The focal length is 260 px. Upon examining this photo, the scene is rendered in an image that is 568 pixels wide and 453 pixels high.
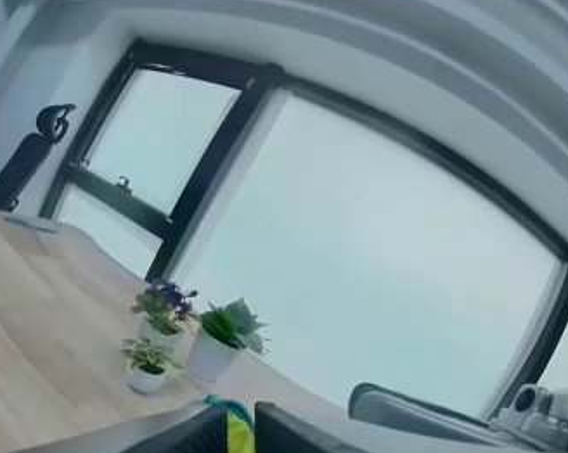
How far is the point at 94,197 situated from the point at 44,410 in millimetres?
1351

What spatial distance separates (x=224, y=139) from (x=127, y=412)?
1.080 meters

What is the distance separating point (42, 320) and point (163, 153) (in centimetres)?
109.5

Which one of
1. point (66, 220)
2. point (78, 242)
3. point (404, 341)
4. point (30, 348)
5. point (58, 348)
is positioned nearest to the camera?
point (30, 348)

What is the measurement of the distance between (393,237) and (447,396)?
732 millimetres

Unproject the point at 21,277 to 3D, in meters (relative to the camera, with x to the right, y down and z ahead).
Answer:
(-0.521, 0.078, 0.360)

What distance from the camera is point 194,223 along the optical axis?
110.6 centimetres

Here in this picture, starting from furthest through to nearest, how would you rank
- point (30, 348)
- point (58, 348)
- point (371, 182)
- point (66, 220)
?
point (66, 220), point (371, 182), point (58, 348), point (30, 348)

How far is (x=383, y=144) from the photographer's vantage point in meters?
1.158

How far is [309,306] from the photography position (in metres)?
1.054

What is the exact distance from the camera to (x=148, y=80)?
133.4 cm

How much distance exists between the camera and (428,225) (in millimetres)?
1071

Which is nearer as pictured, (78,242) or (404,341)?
(78,242)

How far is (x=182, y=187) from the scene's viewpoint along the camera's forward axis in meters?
1.189

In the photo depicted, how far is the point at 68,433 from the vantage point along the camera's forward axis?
16.6 cm

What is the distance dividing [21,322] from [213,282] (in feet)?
2.836

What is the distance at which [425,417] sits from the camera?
4.05 inches

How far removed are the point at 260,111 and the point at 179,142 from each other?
0.421 m

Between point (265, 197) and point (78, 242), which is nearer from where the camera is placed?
point (78, 242)

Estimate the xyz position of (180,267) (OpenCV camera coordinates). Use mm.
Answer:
(-470, 179, 1125)

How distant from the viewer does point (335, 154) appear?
3.837 feet

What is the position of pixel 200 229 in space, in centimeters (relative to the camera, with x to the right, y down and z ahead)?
(-37.6, 0.5, 114.7)
